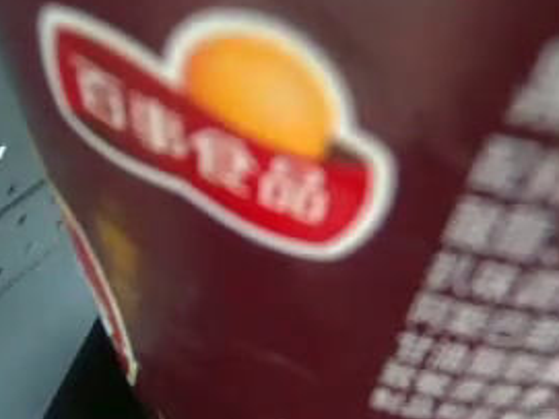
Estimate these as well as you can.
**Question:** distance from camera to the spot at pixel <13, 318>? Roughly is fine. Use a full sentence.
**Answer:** The spot at pixel <13, 318> has a depth from the camera of 38 cm.

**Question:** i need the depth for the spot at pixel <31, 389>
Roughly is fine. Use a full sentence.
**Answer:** Along the camera's viewing axis, the spot at pixel <31, 389> is 36 cm out.

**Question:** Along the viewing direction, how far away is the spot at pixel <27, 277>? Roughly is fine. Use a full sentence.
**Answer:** The spot at pixel <27, 277> appears at a camera distance of 40 cm.

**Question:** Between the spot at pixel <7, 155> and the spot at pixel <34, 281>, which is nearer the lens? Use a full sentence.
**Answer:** Depth-wise, of the spot at pixel <34, 281> and the spot at pixel <7, 155>, the nearer is the spot at pixel <7, 155>.

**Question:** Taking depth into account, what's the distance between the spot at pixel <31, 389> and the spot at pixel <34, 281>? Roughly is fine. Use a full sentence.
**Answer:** Going straight from the spot at pixel <31, 389> to the spot at pixel <34, 281> covers 7 cm.

